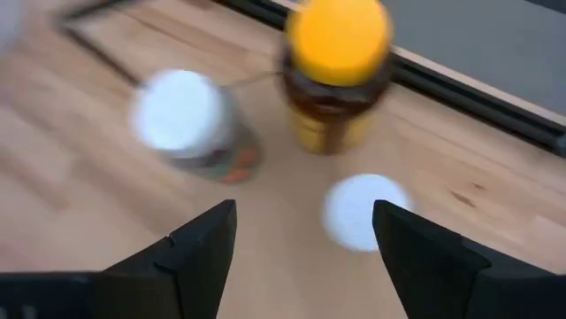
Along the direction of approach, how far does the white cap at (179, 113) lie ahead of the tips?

0.066 metres.

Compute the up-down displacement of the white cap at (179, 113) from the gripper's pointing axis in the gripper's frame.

0.024 metres up.

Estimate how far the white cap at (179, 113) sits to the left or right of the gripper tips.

0.068 metres left.

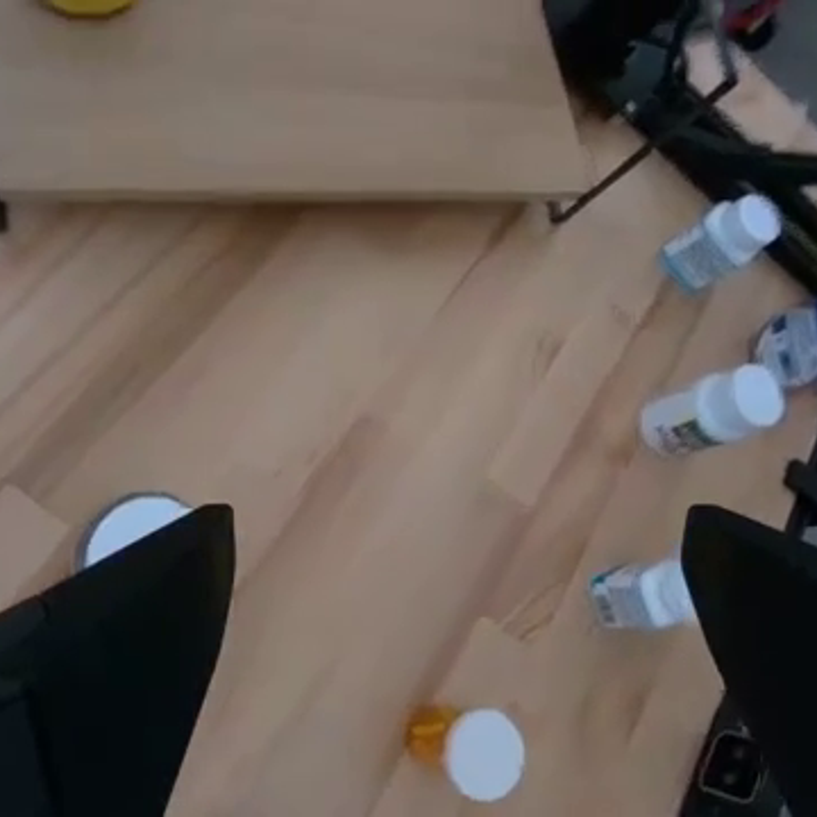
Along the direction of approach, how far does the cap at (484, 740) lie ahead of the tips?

0.213 metres.

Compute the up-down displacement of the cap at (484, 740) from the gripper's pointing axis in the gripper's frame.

0.242 metres down.

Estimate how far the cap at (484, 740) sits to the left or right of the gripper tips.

0.033 metres right.

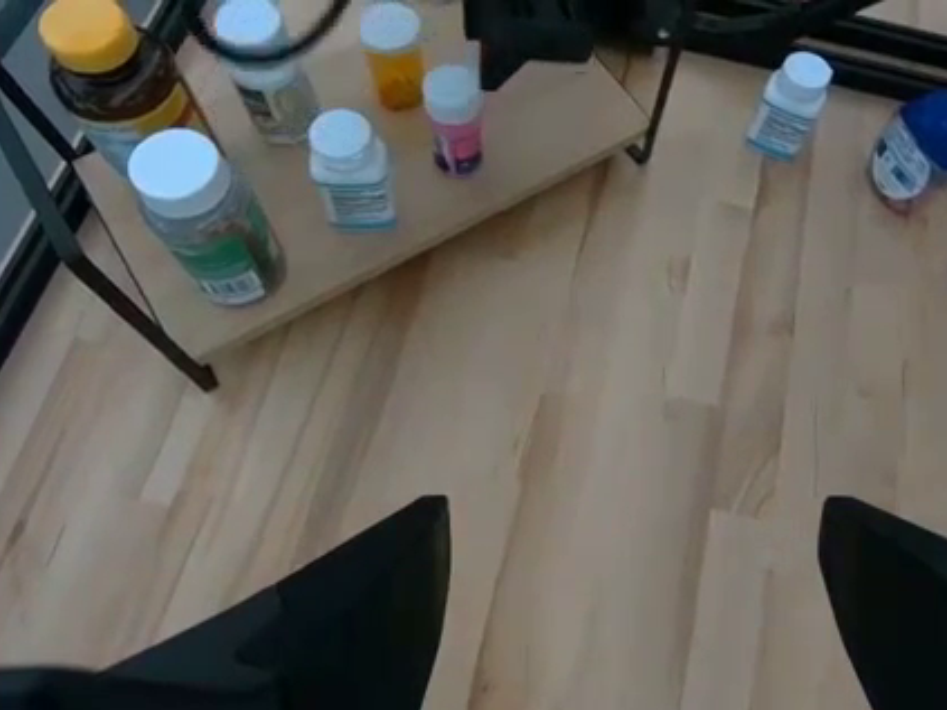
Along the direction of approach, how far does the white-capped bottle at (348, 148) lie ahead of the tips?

0.393 metres.

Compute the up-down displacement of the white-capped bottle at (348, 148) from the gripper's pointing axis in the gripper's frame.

0.055 metres up.

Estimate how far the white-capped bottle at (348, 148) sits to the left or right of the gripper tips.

0.160 metres left.

